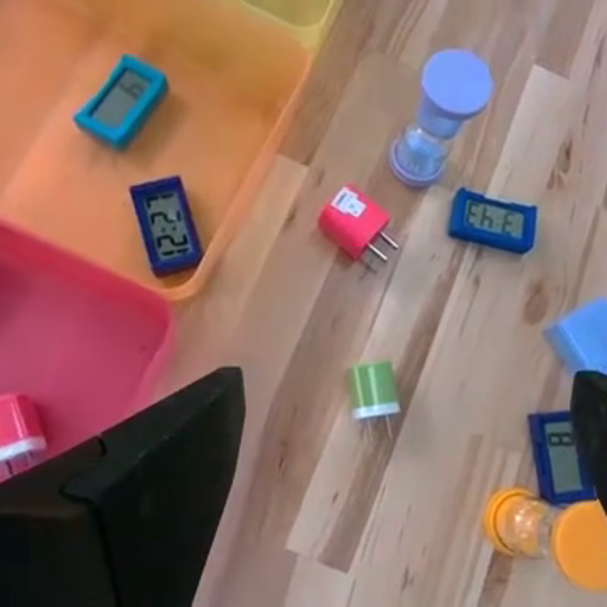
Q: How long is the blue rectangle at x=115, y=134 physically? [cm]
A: 6.3 cm
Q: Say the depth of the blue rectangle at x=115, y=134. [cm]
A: 36.8 cm
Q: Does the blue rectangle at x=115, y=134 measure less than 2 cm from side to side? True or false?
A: False
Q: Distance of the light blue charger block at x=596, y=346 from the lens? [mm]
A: 382 mm
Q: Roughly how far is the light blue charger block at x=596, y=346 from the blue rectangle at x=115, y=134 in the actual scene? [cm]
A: 36.2 cm
